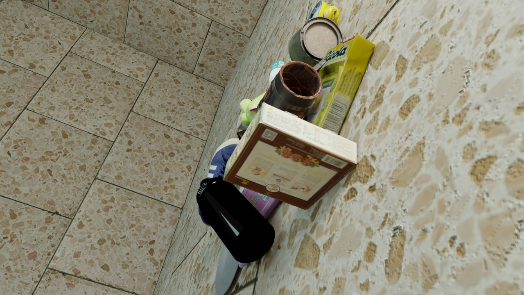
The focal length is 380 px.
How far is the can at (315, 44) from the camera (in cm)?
75.8
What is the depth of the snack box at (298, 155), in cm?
53.8
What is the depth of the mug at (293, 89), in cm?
64.2
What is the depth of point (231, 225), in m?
0.686
